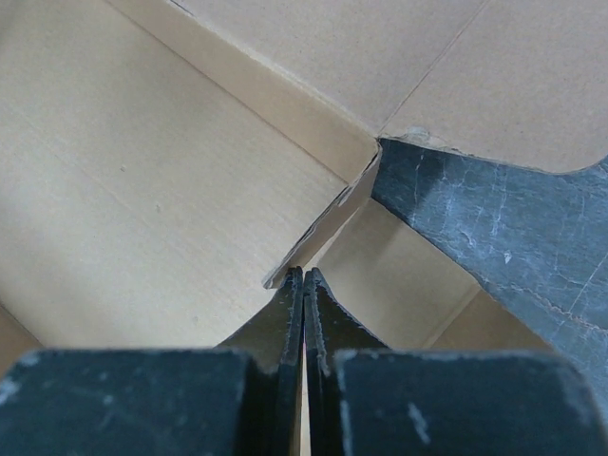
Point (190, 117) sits two hundred ten millimetres from the camera.
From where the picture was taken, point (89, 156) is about two hundred twenty-five millimetres away.
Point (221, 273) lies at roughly two hundred eight millimetres from the camera.
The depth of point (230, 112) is two hundred five millimetres.
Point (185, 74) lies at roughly two hundred ten millimetres from the camera.
